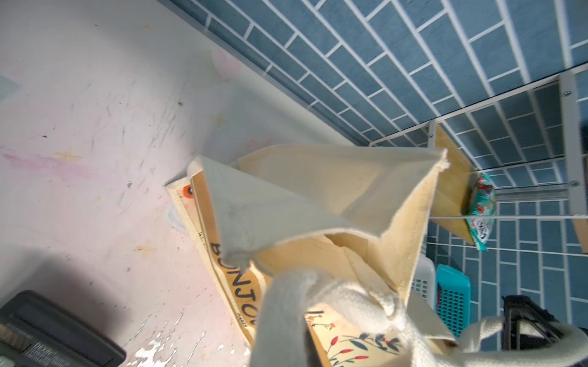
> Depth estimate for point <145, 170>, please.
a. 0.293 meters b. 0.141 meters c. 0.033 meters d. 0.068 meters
a
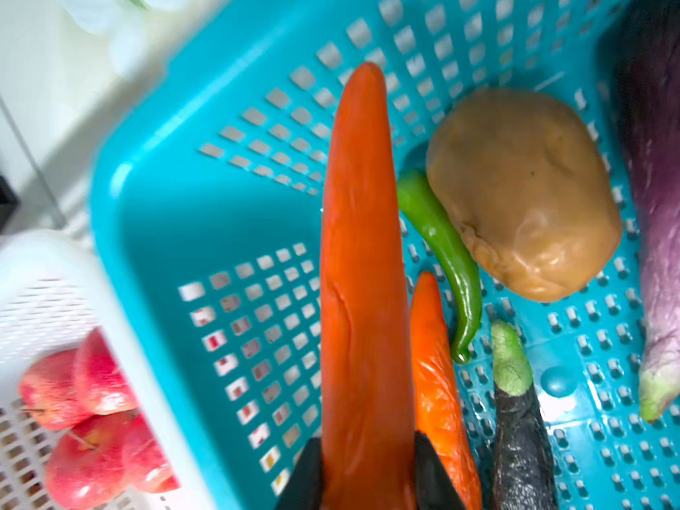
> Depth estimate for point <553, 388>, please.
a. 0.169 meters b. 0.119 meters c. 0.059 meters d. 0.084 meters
a
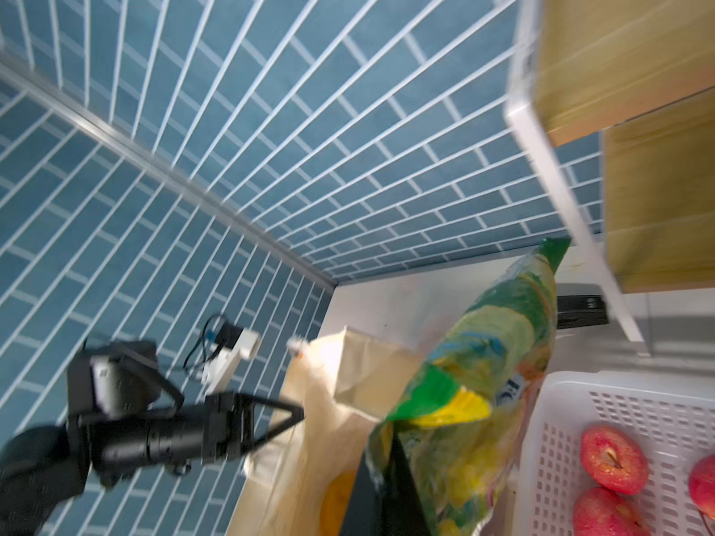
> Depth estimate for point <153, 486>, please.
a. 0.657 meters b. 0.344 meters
a
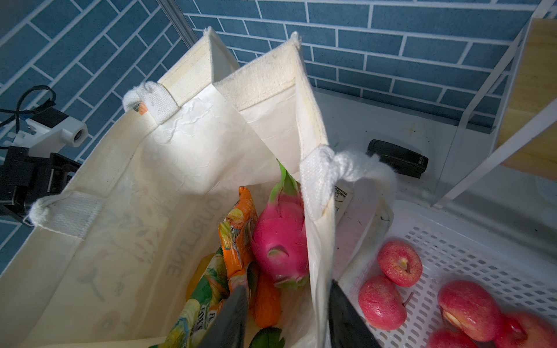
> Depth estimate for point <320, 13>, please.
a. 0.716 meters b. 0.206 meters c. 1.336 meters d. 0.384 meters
d
